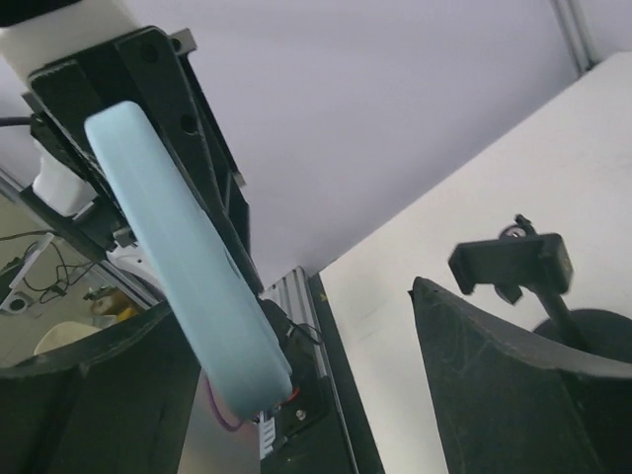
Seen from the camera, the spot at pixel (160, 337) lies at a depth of 101mm.
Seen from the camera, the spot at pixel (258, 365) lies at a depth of 74mm.
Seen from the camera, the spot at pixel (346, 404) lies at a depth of 503mm.
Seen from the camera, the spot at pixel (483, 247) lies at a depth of 272mm.
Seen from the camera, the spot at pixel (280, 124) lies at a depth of 756mm.
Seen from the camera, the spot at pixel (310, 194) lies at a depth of 824mm.
